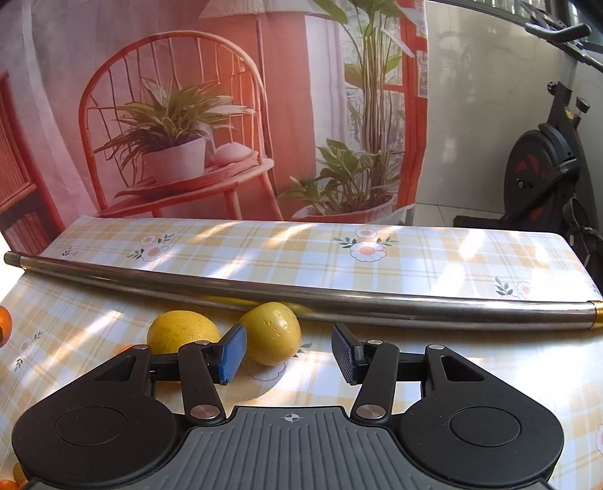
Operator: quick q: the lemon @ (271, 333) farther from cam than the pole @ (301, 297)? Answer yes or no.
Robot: no
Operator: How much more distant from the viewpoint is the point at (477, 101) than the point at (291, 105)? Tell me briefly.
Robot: By about 278 millimeters.
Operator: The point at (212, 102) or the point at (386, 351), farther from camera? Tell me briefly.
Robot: The point at (212, 102).
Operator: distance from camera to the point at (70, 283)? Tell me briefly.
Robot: Roughly 316 millimeters.
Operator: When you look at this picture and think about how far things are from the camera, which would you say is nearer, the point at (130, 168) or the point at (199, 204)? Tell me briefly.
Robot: The point at (130, 168) is closest.
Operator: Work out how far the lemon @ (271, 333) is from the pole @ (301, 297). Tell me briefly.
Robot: I get 49 millimeters.
